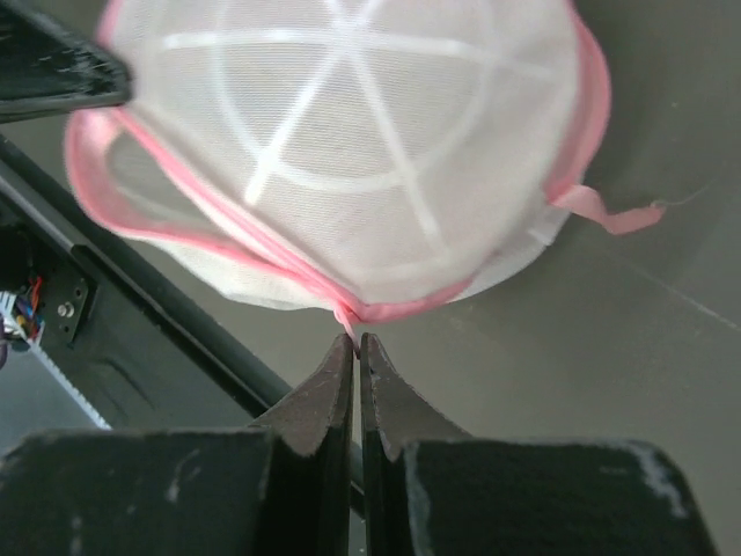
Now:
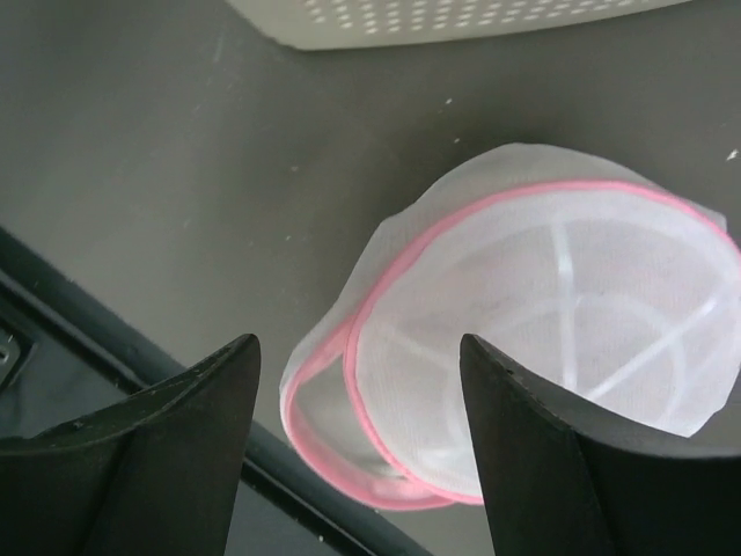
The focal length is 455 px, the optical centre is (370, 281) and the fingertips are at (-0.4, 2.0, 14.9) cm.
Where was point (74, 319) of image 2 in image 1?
[138, 279]
